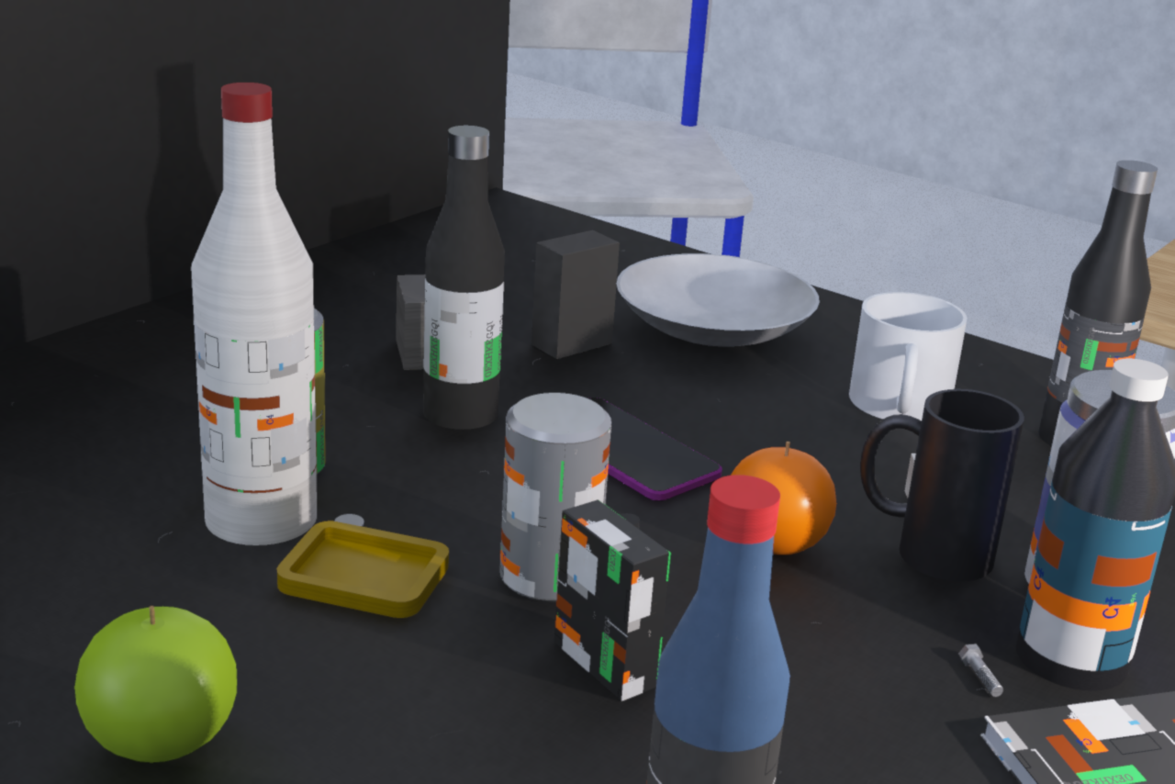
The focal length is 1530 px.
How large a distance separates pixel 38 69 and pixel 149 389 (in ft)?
0.89

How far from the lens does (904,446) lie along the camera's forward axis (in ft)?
4.01

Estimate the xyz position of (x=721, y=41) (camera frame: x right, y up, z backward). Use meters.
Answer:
(0.368, 0.964, -4.223)

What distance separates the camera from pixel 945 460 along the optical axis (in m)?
1.01

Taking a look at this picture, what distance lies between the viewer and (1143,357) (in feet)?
9.85

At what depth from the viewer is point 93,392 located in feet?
4.00

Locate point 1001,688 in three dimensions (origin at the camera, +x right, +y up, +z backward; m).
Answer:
(0.248, -0.178, -0.921)

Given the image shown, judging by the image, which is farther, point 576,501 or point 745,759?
point 576,501

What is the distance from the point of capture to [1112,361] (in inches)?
46.87

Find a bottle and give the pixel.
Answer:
[464,293]

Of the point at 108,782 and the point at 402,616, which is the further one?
the point at 402,616

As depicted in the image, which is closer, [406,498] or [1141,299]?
[406,498]

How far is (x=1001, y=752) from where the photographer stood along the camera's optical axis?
87.4cm

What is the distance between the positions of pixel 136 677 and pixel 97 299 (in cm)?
63.2

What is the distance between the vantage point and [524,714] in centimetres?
88.4

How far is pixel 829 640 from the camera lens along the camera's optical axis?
0.97 metres

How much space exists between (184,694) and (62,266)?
0.62 m

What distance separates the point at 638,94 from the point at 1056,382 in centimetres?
334.5
